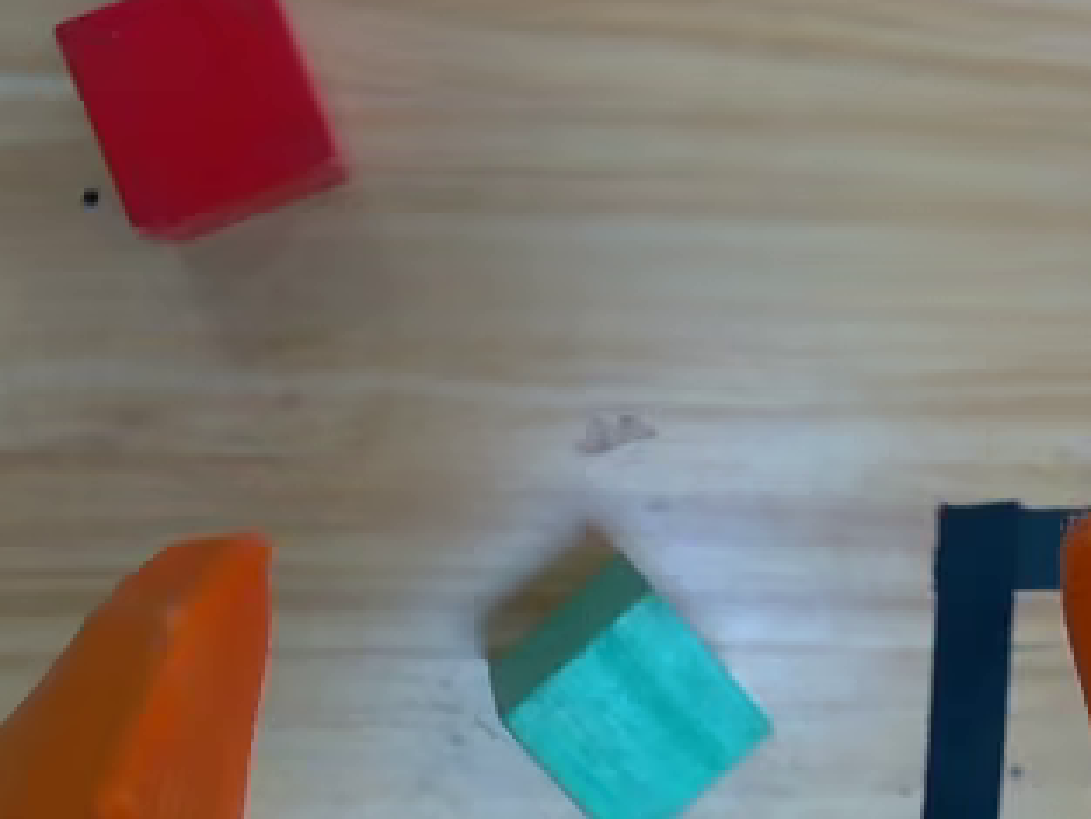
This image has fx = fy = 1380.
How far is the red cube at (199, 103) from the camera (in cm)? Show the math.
Physical span ≈ 4.0 cm
Endpoints: (100, 143), (304, 62)
Apparent span = √((304 − 100)² + (143 − 62)²) = 219 px
Distance from the camera = focal length × physical span ÷ apparent span = 1380 × 4.0 ÷ 219 = 25.2 cm
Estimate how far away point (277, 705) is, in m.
0.307
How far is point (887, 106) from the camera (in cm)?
30.3
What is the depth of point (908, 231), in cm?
30.8
